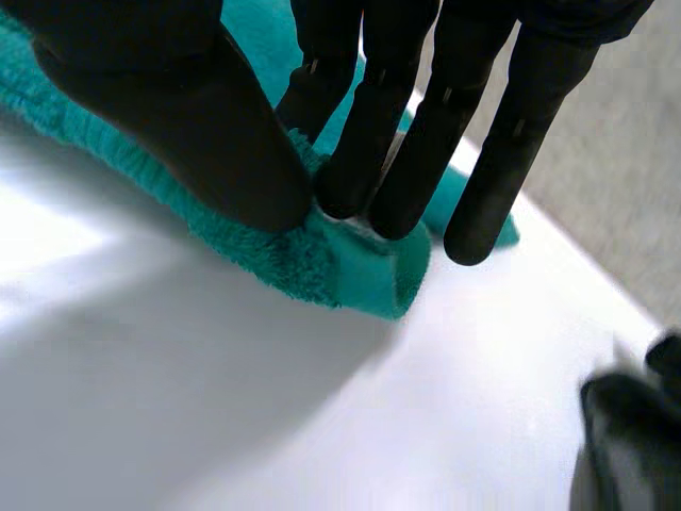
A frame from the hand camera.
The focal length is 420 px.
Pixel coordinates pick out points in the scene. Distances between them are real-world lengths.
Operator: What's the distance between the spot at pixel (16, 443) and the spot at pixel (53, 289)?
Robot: 4.3 centimeters
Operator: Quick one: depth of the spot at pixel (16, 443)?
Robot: Around 9.8 centimeters.
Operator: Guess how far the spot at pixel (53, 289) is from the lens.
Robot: 12.2 centimeters, roughly.
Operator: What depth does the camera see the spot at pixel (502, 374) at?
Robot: That's 21.8 centimeters.
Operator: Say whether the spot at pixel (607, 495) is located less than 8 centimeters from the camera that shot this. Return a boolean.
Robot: false
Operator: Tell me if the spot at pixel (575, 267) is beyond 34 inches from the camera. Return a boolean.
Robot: false
